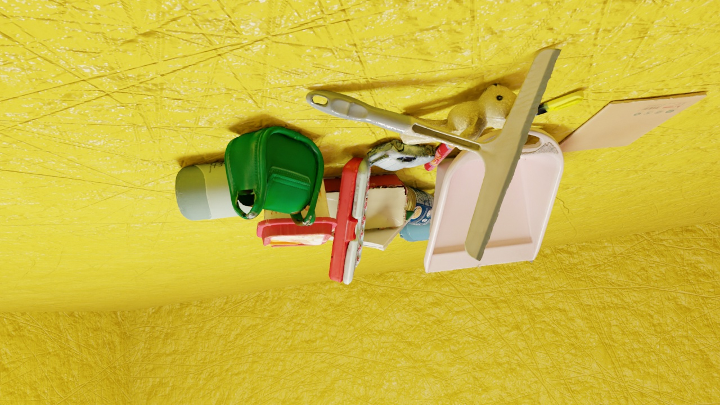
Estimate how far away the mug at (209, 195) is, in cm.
76.8
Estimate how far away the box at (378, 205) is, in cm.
89.8
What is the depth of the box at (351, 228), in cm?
82.5
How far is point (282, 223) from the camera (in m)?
0.731
